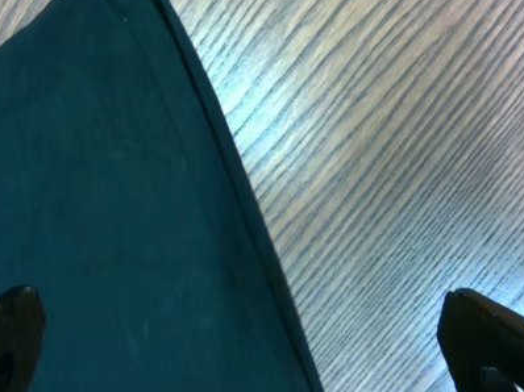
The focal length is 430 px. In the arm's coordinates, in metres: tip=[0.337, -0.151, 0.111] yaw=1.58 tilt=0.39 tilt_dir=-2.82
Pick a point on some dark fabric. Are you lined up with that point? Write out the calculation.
Dark fabric: at (58, 182)
Where the gripper would land: (271, 210)
Offset right in the picture: about -0.113 m
Offset up in the picture: about 0.011 m
Picture right, in the arm's axes = (cos(yaw), sin(yaw)) = (cos(1.58), sin(1.58)) = (-0.009, 1.000)
Picture up, in the arm's axes = (-sin(yaw), cos(yaw)) = (-1.000, -0.009)
Move = offset right * picture right + offset up * picture up = -0.113 * (-0.009, 1.000) + 0.011 * (-1.000, -0.009) = (-0.010, -0.113) m
Target = tip + move = (0.337, -0.151) + (-0.010, -0.113) = (0.327, -0.264) m
Length of the move = sqrt((-0.010)^2 + (-0.113)^2) = 0.113 m
Lined up (within 0.02 m)? 0.113 >= 0.02, so no
